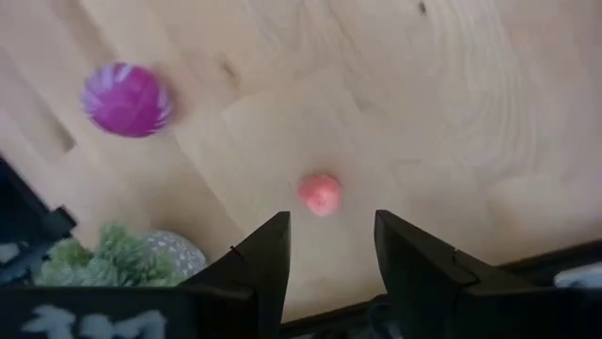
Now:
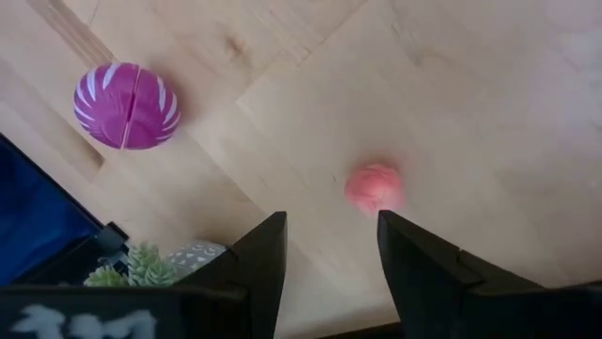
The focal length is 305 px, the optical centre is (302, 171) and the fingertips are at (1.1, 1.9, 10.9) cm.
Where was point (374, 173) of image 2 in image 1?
[322, 181]
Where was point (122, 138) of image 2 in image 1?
[124, 125]
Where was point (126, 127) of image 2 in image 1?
[128, 116]
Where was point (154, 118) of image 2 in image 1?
[152, 114]
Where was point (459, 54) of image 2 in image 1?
[388, 107]
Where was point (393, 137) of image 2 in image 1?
[338, 156]
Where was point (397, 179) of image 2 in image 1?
[338, 187]
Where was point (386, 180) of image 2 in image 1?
[330, 187]
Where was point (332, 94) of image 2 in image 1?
[298, 119]
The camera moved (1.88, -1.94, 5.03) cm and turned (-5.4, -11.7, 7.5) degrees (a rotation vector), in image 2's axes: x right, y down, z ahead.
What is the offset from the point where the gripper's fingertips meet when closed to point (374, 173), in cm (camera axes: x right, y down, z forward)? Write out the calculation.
Same point in image 1: (322, 181)
Lens distortion: small
Corrected for the turn = (322, 181) rotated by (5.4, 11.7, -7.5) degrees = (386, 145)
Parallax in y = 145 - 173 = -28 px
Pixels from centre = 145 - 171 = -26 px
Depth = (focal length × move down - pixels from centre × move ahead) / parallax = (305 × (-1.94) - (-26) × 5.03) / (-28) = (-591.7 - (-130.78)) / (-28) = -460.92 / (-28) = 16.5 cm
Right of the camera = (x - centre x) × depth / focal length = (374 - 302) × 16.5 / 305 = 3.9 cm
Down from the camera = (y - centre y) × depth / focal length = (173 - 171) × 16.5 / 305 = 0.1 cm
From the fingertips = (right, down, depth) - fingertips = (3.9, 0.1, 16.5) - (1.1, 1.9, 10.9) = (2.8, -1.8, 5.6) cm
Between the fingers? no
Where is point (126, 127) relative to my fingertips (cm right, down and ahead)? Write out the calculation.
Same point in image 1: (128, 116)
Lens distortion: small
Corrected for the turn = (128, 116) rotated by (5.4, 11.7, -7.5) degrees = (194, 110)
Parallax in x = 194 - 126 = 68 px
Pixels from centre = 194 - 302 = -108 px
Depth = (focal length × move right - pixels from centre × move ahead) / parallax = (305 × 1.88 - (-108) × 5.03) / 68 = (573.4 - (-543.24)) / 68 = 1116.64 / 68 = 16.4 cm
Right of the camera = (x - centre x) × depth / focal length = (126 - 302) × 16.4 / 305 = -9.5 cm
Down from the camera = (y - centre y) × depth / focal length = (127 - 171) × 16.4 / 305 = -2.4 cm
From the fingertips = (right, down, depth) - fingertips = (-9.5, -2.4, 16.4) - (1.1, 1.9, 10.9) = (-10.6, -4.3, 5.5) cm
Between the fingers? no
